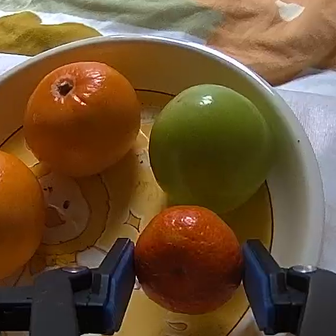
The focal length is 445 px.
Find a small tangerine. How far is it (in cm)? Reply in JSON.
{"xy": [188, 258], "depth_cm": 13.0}
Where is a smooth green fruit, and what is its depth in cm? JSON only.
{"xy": [209, 146], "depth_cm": 17.6}
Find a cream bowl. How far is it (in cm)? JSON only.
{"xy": [300, 159], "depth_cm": 18.4}
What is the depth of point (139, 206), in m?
0.21
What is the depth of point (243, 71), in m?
0.21
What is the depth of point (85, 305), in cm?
9.6
